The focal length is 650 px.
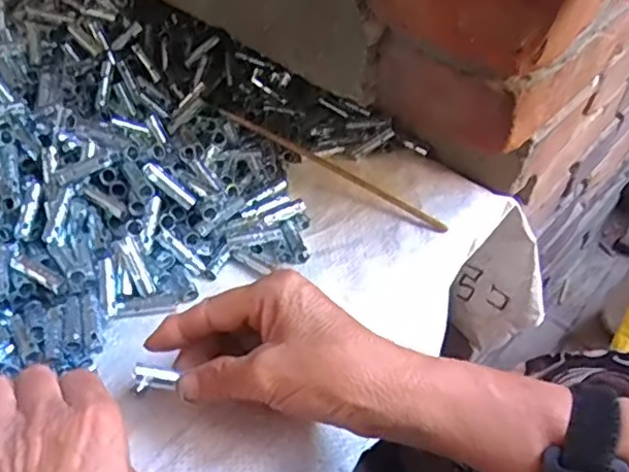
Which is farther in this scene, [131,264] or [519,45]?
[131,264]

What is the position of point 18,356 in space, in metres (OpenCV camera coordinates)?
(-0.174, 0.071, 0.381)

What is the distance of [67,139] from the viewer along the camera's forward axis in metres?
0.464

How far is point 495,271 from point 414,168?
0.163 metres

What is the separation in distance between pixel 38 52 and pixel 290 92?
212mm

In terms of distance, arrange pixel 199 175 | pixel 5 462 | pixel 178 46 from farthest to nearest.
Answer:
pixel 178 46, pixel 199 175, pixel 5 462

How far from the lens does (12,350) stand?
15.13 inches

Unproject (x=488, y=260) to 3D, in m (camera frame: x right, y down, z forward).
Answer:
(0.167, 0.023, 0.621)

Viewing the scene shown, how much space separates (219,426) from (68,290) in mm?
136

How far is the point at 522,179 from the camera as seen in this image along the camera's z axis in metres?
0.509

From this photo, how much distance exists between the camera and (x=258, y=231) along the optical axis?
1.479 feet

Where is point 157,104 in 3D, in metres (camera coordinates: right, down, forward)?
(-0.134, -0.112, 0.552)

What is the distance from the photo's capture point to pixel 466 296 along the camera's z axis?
2.166ft

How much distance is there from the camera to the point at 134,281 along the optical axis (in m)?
0.421

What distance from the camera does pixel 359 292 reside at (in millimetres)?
441

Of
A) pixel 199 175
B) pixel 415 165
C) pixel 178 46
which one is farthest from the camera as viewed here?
pixel 178 46

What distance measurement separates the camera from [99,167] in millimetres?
452

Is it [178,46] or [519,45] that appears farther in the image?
[178,46]

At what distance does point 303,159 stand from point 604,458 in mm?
325

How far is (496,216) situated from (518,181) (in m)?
0.033

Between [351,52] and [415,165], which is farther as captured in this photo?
[415,165]

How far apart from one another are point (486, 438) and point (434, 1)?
0.829 ft

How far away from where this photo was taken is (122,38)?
559 millimetres
